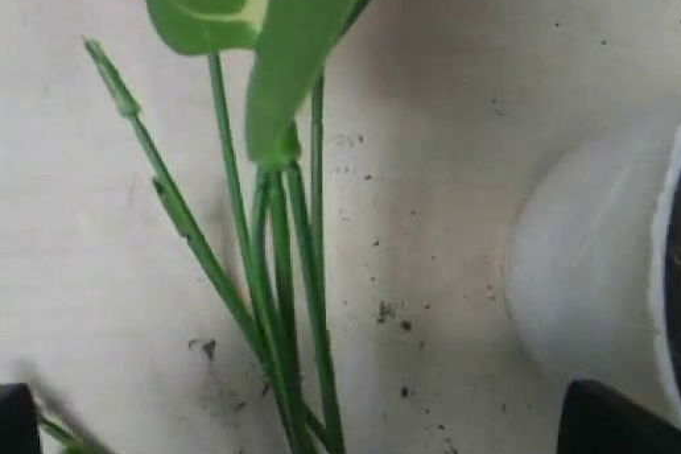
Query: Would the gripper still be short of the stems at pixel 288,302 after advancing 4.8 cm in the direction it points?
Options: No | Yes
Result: Yes
